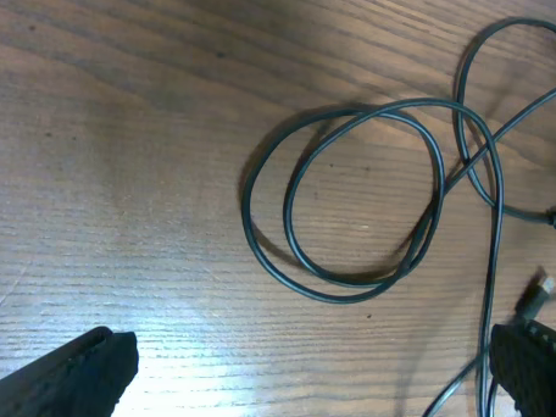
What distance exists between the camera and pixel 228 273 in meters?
0.217

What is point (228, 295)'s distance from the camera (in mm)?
217

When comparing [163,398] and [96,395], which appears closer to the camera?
[96,395]

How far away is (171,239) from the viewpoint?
0.680 ft

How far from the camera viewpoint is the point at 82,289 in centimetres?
19.5

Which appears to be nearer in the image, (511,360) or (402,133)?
(511,360)

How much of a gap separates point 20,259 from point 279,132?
13.9 centimetres

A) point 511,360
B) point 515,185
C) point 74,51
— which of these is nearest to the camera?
point 511,360

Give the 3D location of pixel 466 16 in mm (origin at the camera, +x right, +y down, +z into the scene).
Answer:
(131, -134, 263)

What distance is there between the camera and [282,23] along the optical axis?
222 millimetres

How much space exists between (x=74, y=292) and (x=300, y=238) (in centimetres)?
11.6

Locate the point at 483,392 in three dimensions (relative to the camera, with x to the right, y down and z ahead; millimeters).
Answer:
(149, 134, 275)

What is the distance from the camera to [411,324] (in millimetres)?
255

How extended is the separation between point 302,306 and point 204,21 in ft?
0.541

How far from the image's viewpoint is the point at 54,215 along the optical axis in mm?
191

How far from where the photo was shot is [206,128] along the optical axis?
21.1cm

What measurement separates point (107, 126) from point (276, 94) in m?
0.088

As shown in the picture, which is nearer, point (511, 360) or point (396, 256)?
point (511, 360)

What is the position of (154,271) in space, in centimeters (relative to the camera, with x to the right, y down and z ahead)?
(-6.2, 3.2, 20.5)

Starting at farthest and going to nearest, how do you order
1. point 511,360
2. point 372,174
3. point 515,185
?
1. point 515,185
2. point 372,174
3. point 511,360

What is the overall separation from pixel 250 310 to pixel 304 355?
0.044 metres

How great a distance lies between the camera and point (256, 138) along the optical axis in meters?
0.220

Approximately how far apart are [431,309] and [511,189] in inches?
4.35
